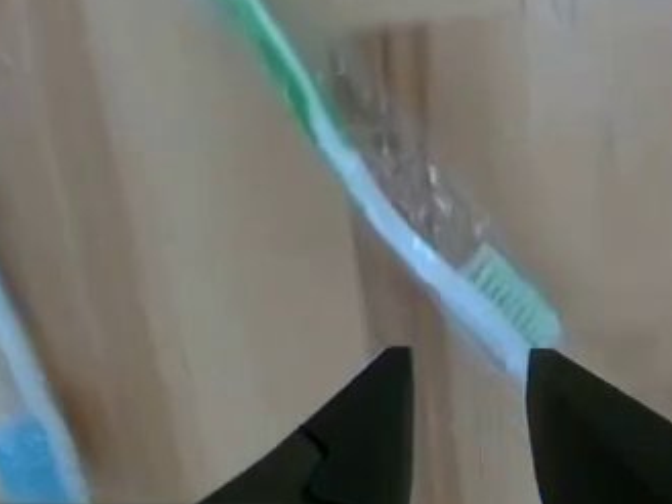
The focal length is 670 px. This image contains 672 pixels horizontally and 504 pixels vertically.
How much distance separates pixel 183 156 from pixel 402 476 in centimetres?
9.9

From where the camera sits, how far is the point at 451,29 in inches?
5.60

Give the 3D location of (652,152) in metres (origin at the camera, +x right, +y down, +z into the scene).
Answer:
(0.071, -0.022, 0.143)

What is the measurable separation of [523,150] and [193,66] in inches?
2.99

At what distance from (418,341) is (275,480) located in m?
0.102

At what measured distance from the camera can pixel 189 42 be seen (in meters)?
0.151

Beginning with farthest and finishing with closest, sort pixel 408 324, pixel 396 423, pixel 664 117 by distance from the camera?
1. pixel 408 324
2. pixel 664 117
3. pixel 396 423

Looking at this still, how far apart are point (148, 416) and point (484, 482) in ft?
0.293

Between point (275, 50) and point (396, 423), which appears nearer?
point (396, 423)

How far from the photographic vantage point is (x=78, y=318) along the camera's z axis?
0.173 m

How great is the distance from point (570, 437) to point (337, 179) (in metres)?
0.089

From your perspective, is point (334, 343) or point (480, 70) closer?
point (480, 70)

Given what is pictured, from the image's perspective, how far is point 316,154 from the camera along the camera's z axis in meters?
0.154

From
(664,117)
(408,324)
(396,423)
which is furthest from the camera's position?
(408,324)

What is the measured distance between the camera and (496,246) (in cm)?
15.3

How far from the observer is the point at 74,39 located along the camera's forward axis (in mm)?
154

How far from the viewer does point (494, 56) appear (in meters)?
0.142

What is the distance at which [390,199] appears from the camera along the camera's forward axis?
0.154 meters

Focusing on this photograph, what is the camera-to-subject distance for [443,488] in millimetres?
173

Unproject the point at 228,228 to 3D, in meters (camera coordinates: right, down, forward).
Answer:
(-0.025, -0.006, 0.161)

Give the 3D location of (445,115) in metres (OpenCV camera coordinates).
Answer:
(0.025, -0.030, 0.147)

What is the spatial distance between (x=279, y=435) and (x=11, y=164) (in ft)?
0.302
